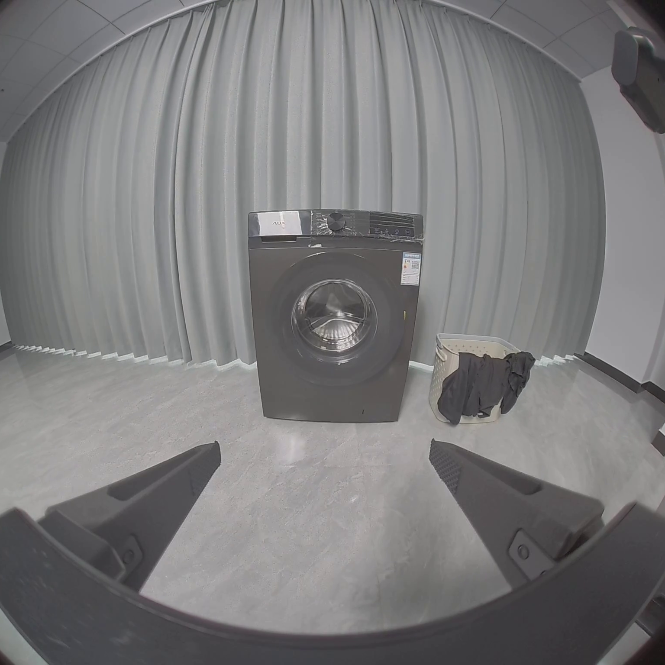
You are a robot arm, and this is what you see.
Q1. Estimate the width of the machine seen at (333, 276): is it above 1 meter? Answer yes or no.
A1. No.

Q2. in this photo, which way does the basket seen at (480, 347) have to slide to end up at the machine seen at (333, 276): right or left?
A2. Left.

